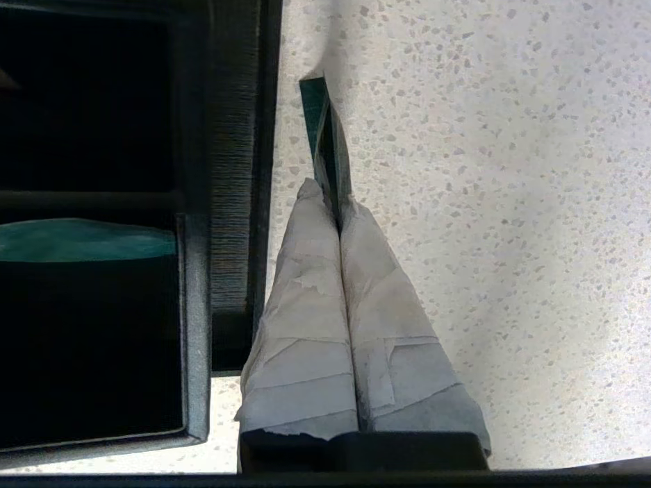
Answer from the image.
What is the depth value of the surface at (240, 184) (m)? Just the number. 0.162
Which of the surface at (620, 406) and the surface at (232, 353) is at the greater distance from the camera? surface at (620, 406)
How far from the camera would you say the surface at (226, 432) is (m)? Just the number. 0.207
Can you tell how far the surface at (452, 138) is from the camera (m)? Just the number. 0.184
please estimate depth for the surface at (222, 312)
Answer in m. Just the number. 0.178
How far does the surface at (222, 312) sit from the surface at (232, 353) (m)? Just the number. 0.019
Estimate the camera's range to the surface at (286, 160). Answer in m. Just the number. 0.163
